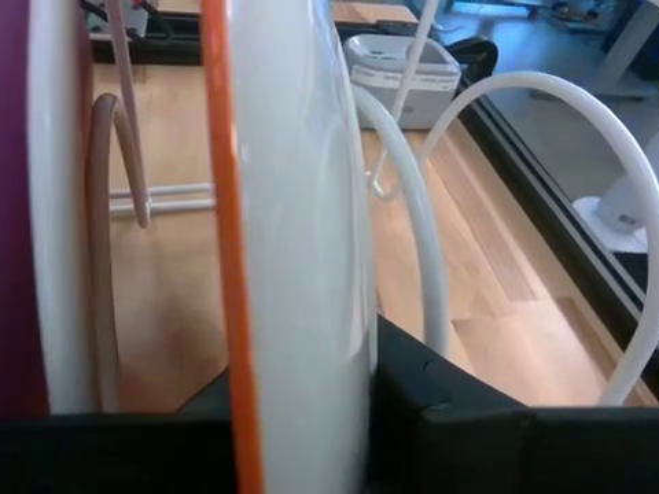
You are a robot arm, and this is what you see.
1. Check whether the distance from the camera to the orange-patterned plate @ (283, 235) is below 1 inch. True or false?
false
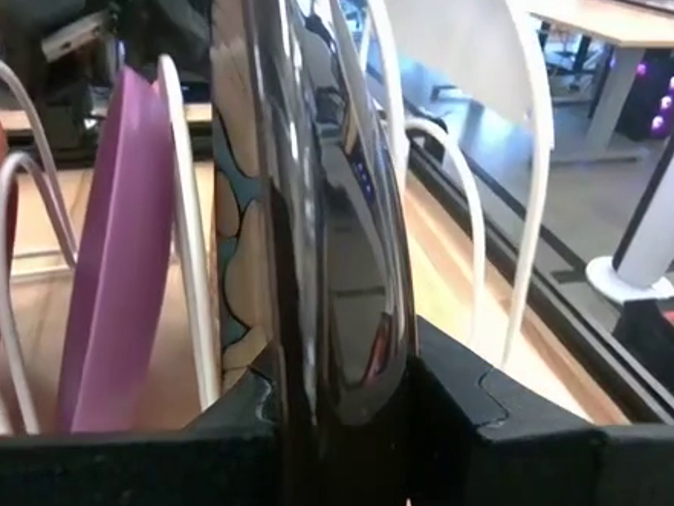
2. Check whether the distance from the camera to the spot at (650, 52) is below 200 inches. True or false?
true
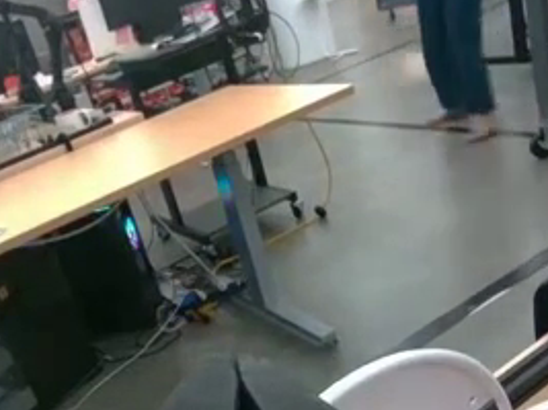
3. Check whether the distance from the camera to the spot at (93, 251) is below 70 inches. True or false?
false
